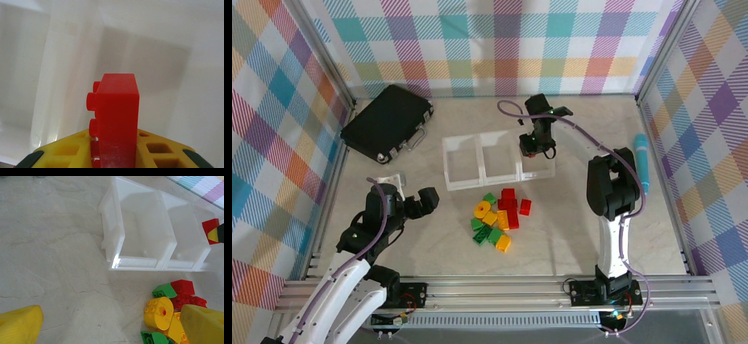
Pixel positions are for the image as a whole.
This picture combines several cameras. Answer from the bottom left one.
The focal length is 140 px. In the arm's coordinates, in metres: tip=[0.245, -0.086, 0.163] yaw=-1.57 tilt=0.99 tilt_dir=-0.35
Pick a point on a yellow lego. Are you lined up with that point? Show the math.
Yellow lego: at (159, 312)
Spot straight below the gripper: (67, 320)
Gap right in the image ≈ 0.159 m
Gap up in the image ≈ 0.014 m
Image right, in the arm's axes = (cos(yaw), sin(yaw)) = (cos(-1.57), sin(-1.57)) = (0.001, -1.000)
Image up, in the arm's axes = (-sin(yaw), cos(yaw)) = (1.000, 0.001)
Move = gap right · image right + gap up · image up = 0.159 · (0.001, -1.000) + 0.014 · (1.000, 0.001) = (0.014, -0.159) m
Target = tip + move = (0.245, -0.086) + (0.014, -0.159) = (0.259, -0.245) m
Distance to move = √(0.014² + (-0.159)²) = 0.160 m
Lined up (within 0.02 m)? 0.160 ≥ 0.02, so no
